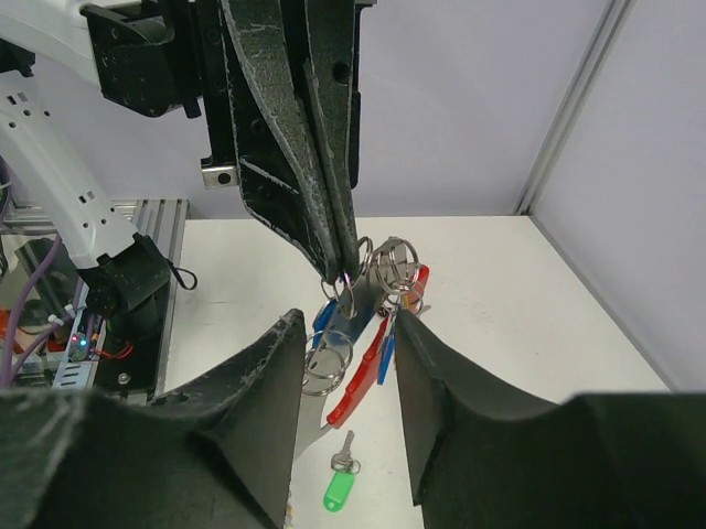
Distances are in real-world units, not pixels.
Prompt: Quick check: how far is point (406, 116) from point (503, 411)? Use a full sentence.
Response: Taking depth into account, point (406, 116) and point (503, 411) are 780 mm apart.

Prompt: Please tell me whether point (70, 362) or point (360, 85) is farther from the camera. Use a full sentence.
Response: In this photo, of point (70, 362) and point (360, 85), the more distant one is point (360, 85).

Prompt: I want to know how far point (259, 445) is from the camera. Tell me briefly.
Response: The distance from the camera to point (259, 445) is 77 mm.

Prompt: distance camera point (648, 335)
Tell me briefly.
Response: The z-distance from the camera to point (648, 335) is 691 mm.

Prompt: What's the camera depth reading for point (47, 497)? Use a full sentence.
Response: In this image, the depth of point (47, 497) is roughly 30 mm.

